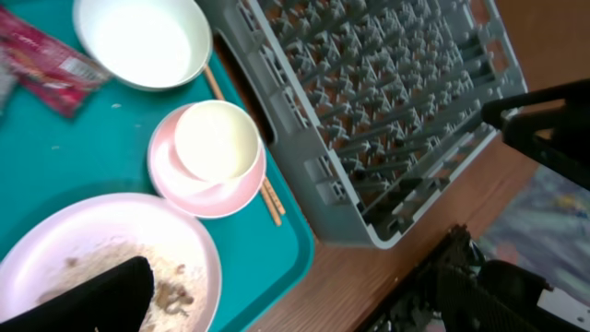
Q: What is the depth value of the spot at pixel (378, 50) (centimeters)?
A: 47.9 centimeters
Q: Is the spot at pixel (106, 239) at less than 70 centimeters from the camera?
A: yes
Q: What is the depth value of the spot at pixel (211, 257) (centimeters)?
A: 32.5 centimeters
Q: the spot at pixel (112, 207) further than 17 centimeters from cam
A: yes
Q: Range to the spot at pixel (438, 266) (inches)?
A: 20.1 inches
